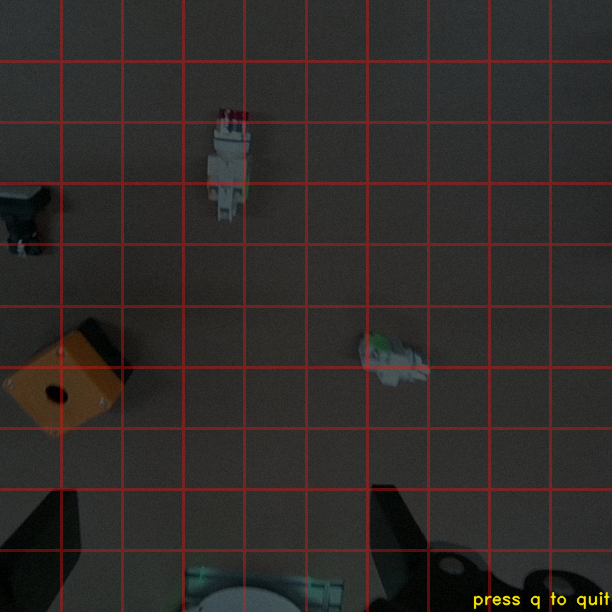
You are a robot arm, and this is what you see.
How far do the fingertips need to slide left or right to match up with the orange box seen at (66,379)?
left 15.9 cm
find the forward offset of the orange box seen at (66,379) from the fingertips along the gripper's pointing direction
26.8 cm
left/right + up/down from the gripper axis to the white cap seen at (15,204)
left 19.3 cm; up 12.9 cm
